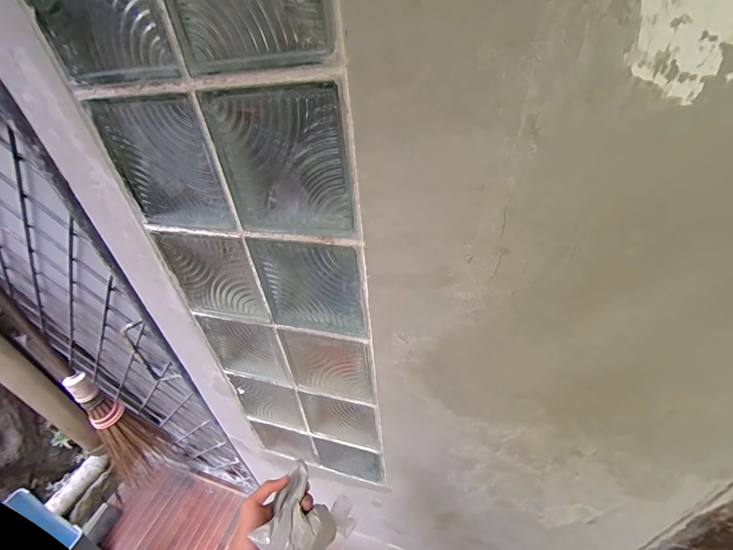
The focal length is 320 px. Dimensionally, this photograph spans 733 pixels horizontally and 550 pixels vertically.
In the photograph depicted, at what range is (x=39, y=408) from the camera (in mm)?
1121

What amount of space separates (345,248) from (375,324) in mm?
148

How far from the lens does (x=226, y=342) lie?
69.2cm

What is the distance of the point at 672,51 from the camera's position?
0.798 ft

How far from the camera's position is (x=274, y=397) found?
75.5 cm

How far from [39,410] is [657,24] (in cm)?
177.1

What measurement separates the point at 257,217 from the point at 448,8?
0.328 m

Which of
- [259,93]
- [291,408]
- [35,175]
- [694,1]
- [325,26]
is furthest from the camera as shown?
[291,408]

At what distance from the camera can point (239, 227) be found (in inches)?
18.99

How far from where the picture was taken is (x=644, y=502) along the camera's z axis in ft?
1.844

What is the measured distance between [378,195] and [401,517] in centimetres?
100.1

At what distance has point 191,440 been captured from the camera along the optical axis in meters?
1.378

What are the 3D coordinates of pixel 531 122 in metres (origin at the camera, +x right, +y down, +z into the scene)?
(0.153, -0.142, 0.296)

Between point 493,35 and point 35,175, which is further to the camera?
point 35,175

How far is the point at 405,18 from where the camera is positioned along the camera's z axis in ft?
0.908

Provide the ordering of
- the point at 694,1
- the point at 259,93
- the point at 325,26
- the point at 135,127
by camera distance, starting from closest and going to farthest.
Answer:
the point at 694,1
the point at 325,26
the point at 259,93
the point at 135,127

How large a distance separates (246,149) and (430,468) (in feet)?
2.496

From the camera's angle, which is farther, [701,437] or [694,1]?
[701,437]

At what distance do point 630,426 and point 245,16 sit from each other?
72.2 cm

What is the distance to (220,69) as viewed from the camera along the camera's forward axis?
347mm

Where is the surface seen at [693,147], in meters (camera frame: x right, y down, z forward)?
(0.281, -0.109, 0.273)

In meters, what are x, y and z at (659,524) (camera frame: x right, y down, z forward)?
(0.542, 0.462, 0.591)

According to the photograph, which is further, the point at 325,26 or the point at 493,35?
the point at 325,26
